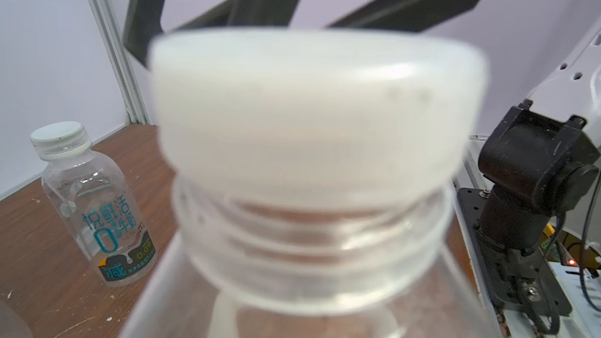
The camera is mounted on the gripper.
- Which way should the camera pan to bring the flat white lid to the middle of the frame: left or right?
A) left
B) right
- A
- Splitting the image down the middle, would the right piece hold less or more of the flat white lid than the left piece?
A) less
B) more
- A
